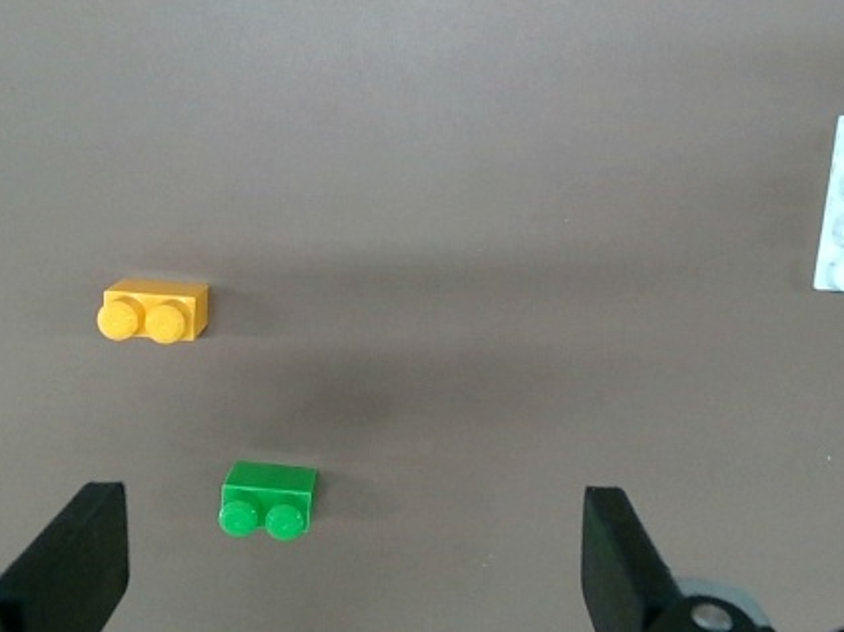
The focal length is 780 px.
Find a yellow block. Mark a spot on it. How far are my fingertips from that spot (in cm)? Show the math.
Where the fingertips would meet: pixel (358, 504), depth ~ 16.4 cm
Yellow block: pixel (158, 312), depth ~ 50.9 cm
Forward = object depth - fingertip depth = 50.9 - 16.4 = 34.5 cm
Right of the fingertips ~ -15.4 cm
Down from the fingertips ~ 0.4 cm
Straight-line distance = sqrt(forward**2 + right**2 + down**2) = sqrt(34.5**2 + (-15.4)**2 + 0.4**2) = 37.8 cm
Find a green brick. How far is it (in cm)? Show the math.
Location: (266, 493)
Opposite edges: (221, 498), (313, 505)
Size in pixels = sqrt((313 - 221)**2 + (505 - 498)**2) = 92 px
Actual size ~ 6.4 cm
Depth = focal length * actual size / size in pixels = 780 * 6.4 / 92 = 54.3 cm
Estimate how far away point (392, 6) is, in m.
0.532
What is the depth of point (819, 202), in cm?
55.8
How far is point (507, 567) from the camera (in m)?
0.592
